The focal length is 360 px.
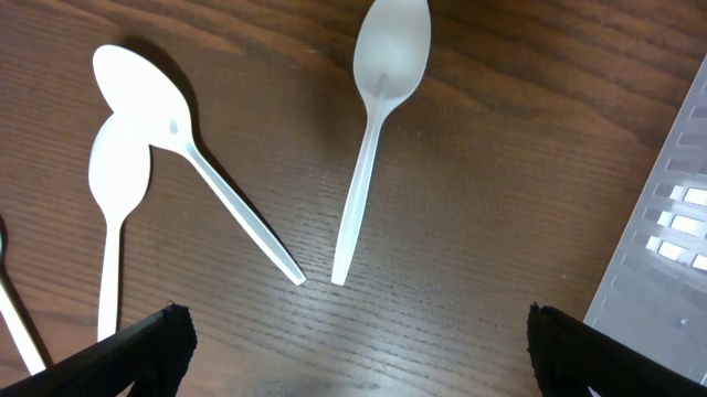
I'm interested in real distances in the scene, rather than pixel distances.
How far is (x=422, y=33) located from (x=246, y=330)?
20.5cm

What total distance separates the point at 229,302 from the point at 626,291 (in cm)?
23.0

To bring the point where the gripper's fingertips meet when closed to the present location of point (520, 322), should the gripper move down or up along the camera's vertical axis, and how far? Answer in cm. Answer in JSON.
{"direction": "down", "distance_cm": 4.2}

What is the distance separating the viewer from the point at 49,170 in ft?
0.719

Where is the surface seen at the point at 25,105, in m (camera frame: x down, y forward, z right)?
(-0.056, 0.212, -0.198)

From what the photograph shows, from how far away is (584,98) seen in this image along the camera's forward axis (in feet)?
0.629

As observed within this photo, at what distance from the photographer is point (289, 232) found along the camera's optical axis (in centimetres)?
21.7

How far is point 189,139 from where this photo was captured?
204mm

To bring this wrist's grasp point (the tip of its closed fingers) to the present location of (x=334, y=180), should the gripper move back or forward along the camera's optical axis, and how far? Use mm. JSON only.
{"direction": "forward", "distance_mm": 114}

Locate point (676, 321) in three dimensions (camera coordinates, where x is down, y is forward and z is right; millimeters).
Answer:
(54, 158, 142)

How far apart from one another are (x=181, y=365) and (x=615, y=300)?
0.216 metres

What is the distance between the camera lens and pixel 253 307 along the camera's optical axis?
0.227m

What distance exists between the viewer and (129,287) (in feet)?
0.757

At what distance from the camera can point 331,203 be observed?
0.212m

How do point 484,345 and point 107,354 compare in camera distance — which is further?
point 484,345

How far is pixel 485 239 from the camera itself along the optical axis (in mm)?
210

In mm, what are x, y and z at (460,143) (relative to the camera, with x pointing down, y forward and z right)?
(-31, 201, 58)

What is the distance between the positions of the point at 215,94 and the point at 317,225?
95 mm

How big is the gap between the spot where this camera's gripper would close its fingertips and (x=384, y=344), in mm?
144

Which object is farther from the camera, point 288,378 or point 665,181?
point 288,378

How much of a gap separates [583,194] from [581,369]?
156mm

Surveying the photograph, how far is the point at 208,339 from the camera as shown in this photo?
23.4cm

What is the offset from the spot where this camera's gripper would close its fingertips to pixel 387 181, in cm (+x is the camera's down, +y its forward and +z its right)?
(-4.4, 11.2, 1.9)

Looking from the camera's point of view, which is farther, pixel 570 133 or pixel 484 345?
pixel 484 345

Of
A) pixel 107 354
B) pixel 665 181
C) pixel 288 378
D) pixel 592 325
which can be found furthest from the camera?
pixel 288 378

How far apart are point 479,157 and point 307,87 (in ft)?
0.341

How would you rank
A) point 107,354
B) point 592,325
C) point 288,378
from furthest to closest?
point 288,378, point 592,325, point 107,354
